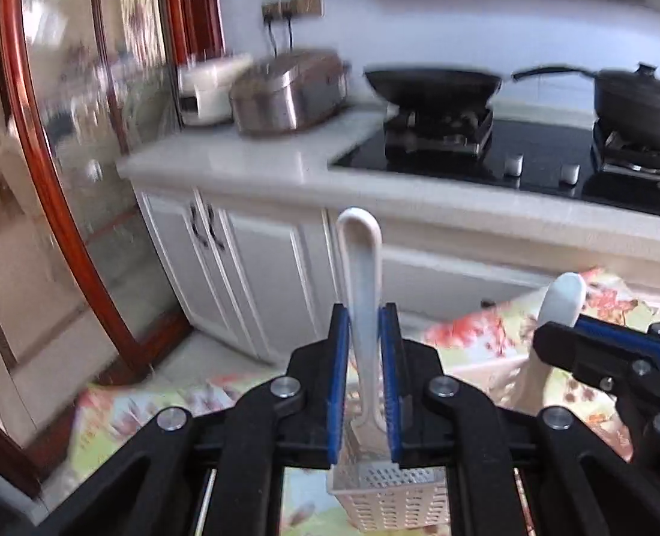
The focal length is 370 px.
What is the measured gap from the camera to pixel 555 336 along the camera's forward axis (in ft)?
0.429

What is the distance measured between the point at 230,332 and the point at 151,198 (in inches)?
20.89

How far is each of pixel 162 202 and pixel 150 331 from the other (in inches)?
26.89

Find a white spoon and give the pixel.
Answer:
[360, 287]

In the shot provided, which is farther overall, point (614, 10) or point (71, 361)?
point (71, 361)

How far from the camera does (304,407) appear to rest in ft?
0.280

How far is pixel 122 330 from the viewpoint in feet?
4.202

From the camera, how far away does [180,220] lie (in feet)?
3.288

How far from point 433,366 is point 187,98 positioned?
1.230 metres

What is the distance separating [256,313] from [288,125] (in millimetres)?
543

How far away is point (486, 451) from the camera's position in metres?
0.063

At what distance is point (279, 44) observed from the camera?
1.129m

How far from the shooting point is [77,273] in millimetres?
1083

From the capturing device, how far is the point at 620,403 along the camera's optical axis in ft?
0.286

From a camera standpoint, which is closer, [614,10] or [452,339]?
[452,339]

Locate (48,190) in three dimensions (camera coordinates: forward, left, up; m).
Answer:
(0.908, 0.906, 0.210)

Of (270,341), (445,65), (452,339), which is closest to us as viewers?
(452,339)

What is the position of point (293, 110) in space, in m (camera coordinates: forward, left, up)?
(0.862, 0.098, 0.388)
